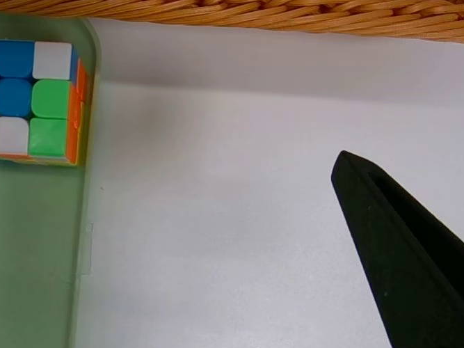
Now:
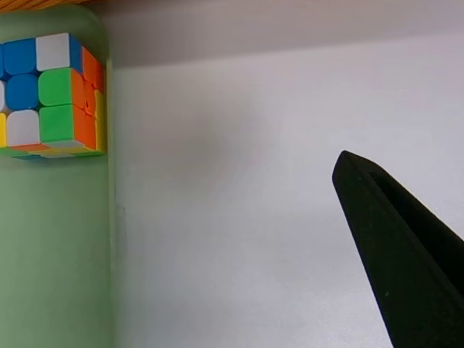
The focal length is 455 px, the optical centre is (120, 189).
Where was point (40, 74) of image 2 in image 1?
[35, 82]
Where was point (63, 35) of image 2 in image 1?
[65, 46]
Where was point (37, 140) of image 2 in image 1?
[24, 151]
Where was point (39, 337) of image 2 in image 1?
out of view
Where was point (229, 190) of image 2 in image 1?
[198, 219]
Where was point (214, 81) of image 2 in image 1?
[196, 110]
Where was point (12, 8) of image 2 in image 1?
[23, 10]
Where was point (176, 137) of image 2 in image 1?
[153, 160]
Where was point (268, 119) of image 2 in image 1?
[242, 156]
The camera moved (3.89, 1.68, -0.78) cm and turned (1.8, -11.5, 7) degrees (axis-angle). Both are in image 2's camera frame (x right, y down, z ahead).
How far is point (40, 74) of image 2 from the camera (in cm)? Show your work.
In image 1: (35, 82)
Lens distortion: small
Without the rotation = (35, 82) rotated by (-1.8, 11.5, -7) degrees = (116, 104)
Parallax in x = 116 − 40 = 76 px
Pixels from centre = 116 − 120 = -4 px
Depth = (focal length × move right − pixels from centre × move ahead) / parallax = (455 × 3.89 − (-4) × (-0.78)) / 76 = (1769.95 − 3.12) / 76 = 1766.83 / 76 = 23.2 cm
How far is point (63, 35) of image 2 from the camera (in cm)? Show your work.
In image 1: (65, 46)
Lens distortion: small
Without the rotation = (65, 46) rotated by (-1.8, 11.5, -7) degrees = (141, 65)
Parallax in x = 141 − 63 = 78 px
Pixels from centre = 141 − 120 = 21 px
Depth = (focal length × move right − pixels from centre × move ahead) / parallax = (455 × 3.89 − 21 × (-0.78)) / 78 = (1769.95 − (-16.38)) / 78 = 1786.33 / 78 = 22.9 cm
